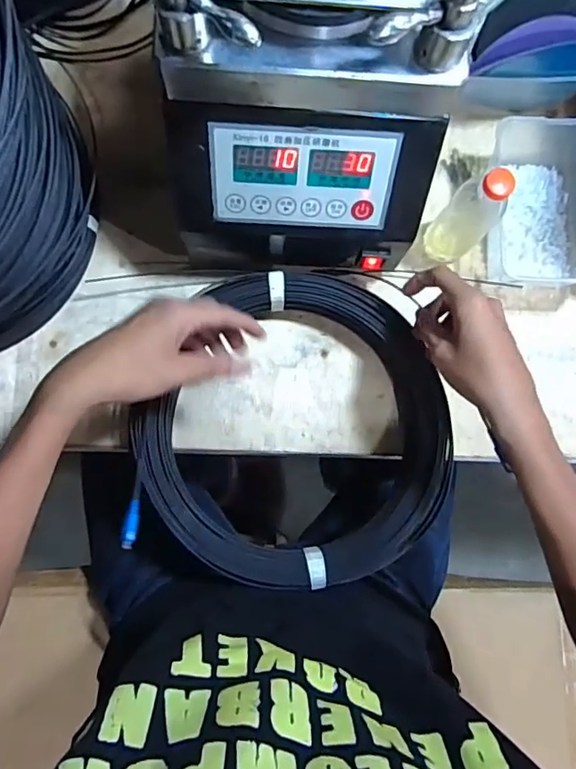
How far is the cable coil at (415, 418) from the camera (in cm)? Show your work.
Edges: (129, 430), (451, 430)
Real span ≈ 32.3 cm
Apparent span = 451 − 129 = 322 px
Focal length ≈ 530 px
Distance from the camera = focal length × real span ÷ apparent span = 530 × 32.3 ÷ 322 = 53.2 cm
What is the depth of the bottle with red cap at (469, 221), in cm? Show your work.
Edges: (511, 171), (427, 259)
Real span ≈ 12.1 cm
Apparent span = √((511 − 427)² + (259 − 171)²) = 122 px
Distance from the camera = focal length × real span ÷ apparent span = 530 × 12.1 ÷ 122 = 52.6 cm
